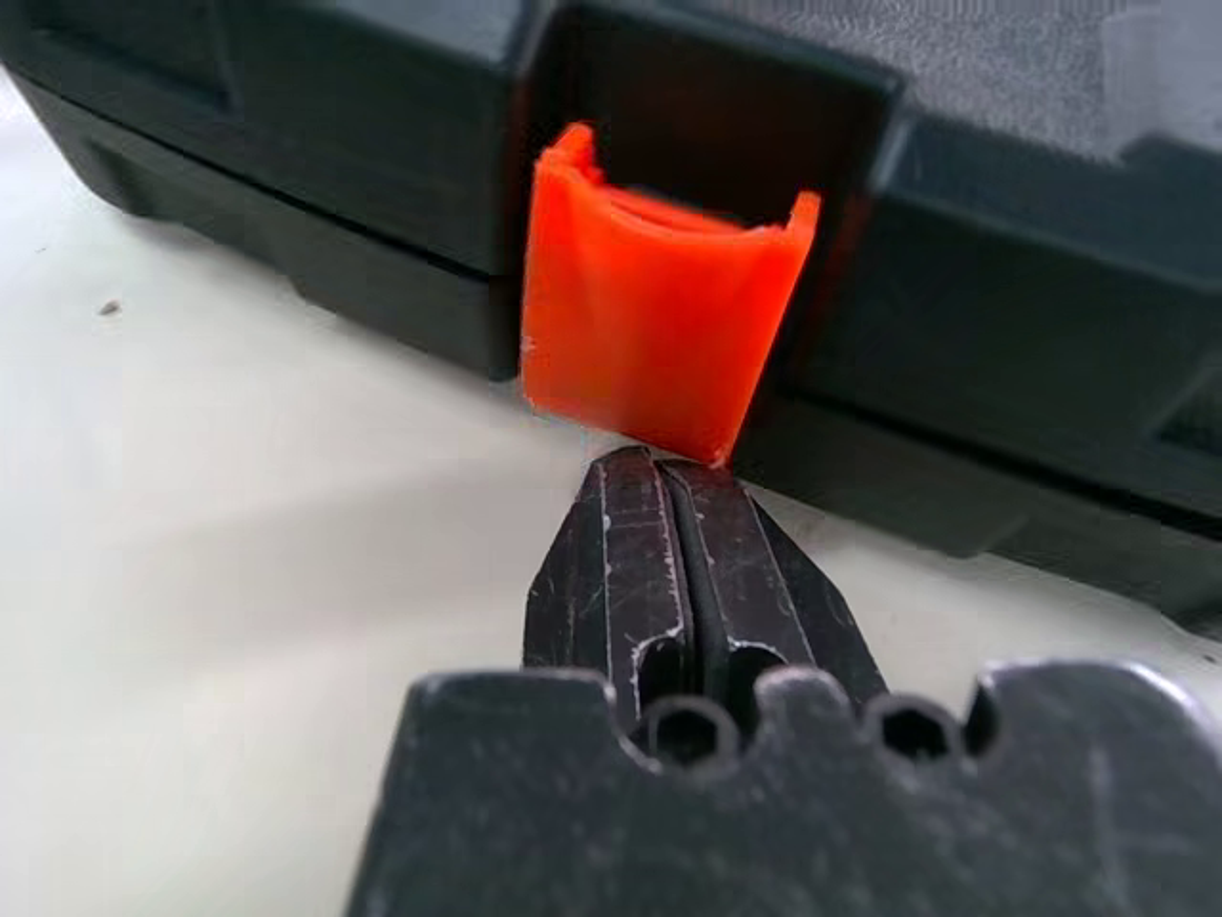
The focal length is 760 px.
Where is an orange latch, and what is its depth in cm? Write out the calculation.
Pixel: (655, 300)
Edge pixels: (528, 252), (775, 333)
Size in pixels = √((775 − 528)² + (333 − 252)²) = 260 px
True size ≈ 2.7 cm
Depth = focal length × true size / size in pixels = 760 × 2.7 / 260 = 7.9 cm
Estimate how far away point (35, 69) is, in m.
0.096
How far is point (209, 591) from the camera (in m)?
0.100
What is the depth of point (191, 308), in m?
0.125
